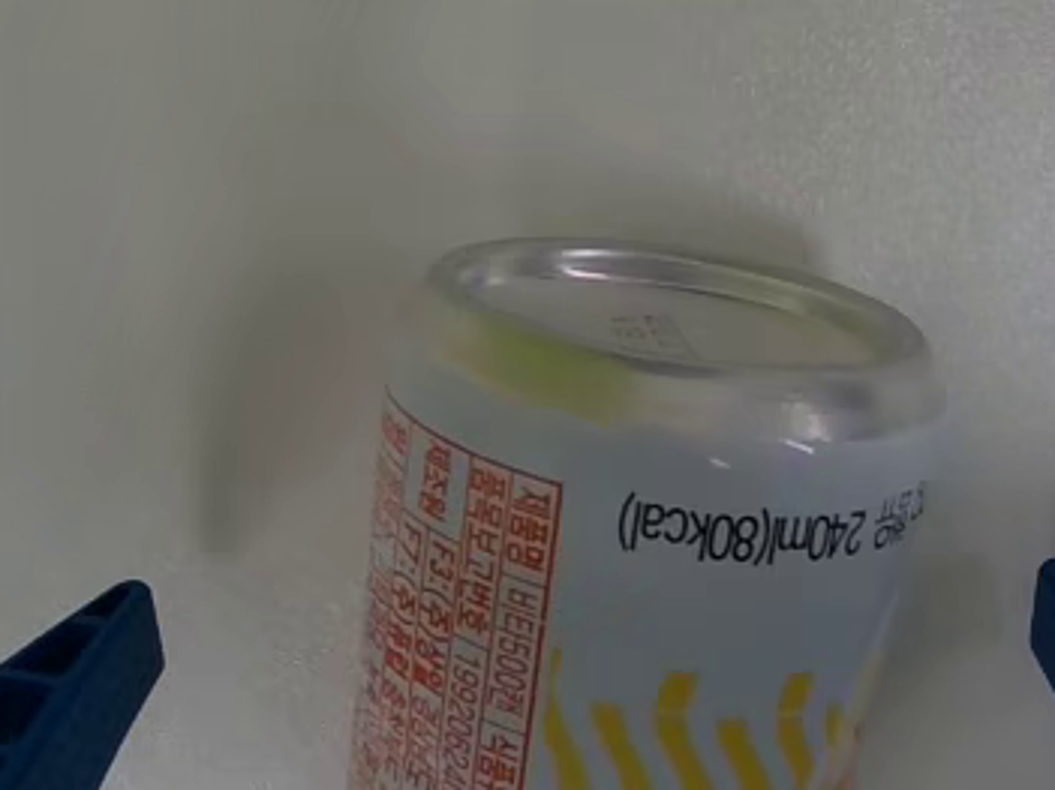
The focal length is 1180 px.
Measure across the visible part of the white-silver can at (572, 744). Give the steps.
Actual size ≈ 4.5 cm
Edge pixels: (356, 722), (850, 773)
Apparent size = √((850 - 356)² + (773 - 722)²) = 497 px
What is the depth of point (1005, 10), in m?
0.128
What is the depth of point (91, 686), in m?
0.120
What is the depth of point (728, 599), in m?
0.092
